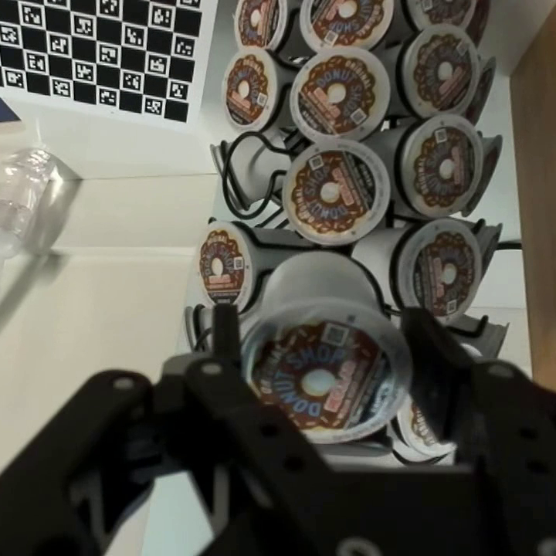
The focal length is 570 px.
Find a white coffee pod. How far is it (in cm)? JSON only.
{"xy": [337, 186], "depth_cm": 26.4}
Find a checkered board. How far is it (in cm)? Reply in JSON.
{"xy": [100, 56], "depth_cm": 46.1}
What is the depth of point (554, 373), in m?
0.359
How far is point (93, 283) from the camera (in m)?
0.706
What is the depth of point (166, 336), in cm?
64.7
